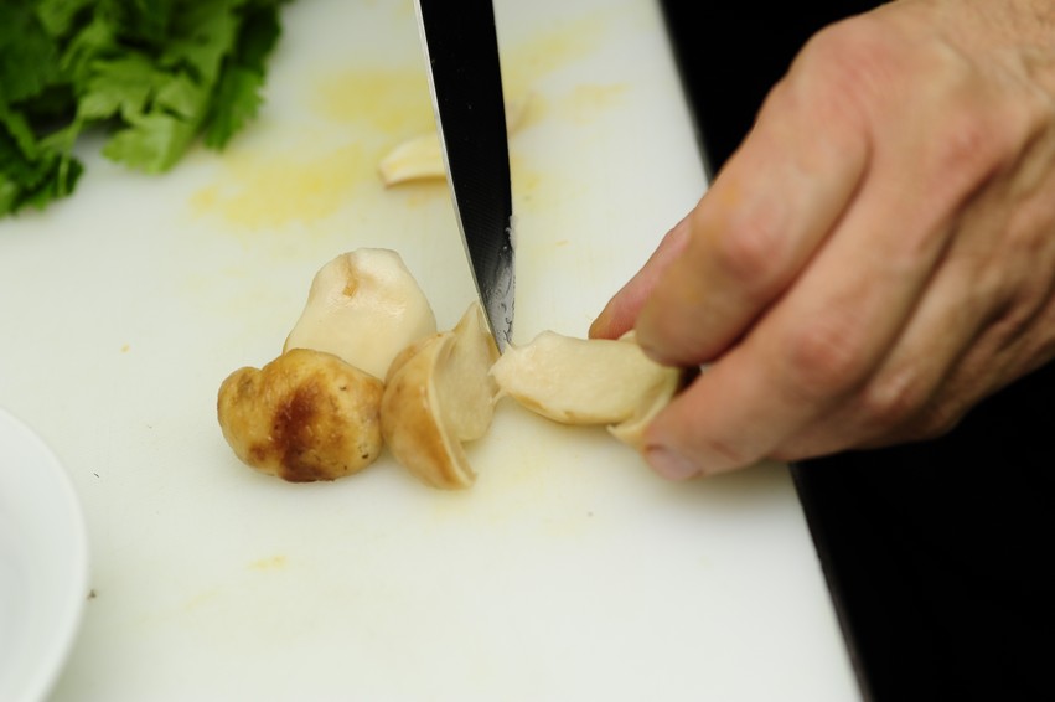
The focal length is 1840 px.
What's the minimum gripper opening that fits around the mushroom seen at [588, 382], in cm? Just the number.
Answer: 2.3
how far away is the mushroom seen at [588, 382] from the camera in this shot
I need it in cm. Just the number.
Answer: 48.9
